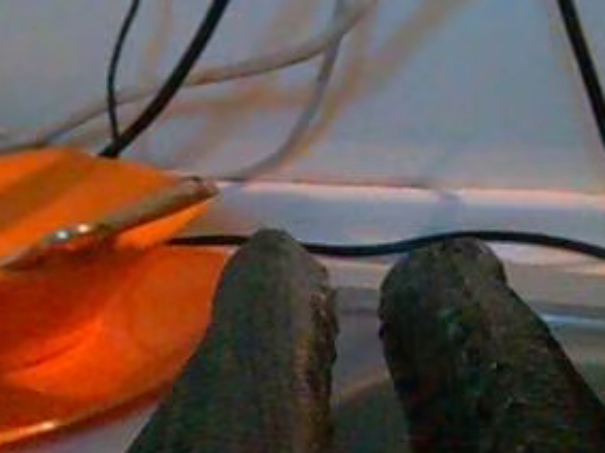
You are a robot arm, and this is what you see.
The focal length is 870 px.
From the camera, how far is the spot at column 565, row 415? -> 2.7 inches
How far back from the lens is the spot at column 495, row 226? -> 16.6 inches
Guess how far the spot at column 99, row 407 is from the lens. -> 11.3 inches
Say how far the spot at column 565, row 415 is from the spot at column 13, row 24. -> 18.2 inches
In the actual world, the spot at column 407, row 217 is how far from the spot at column 495, row 226? -> 1.7 inches
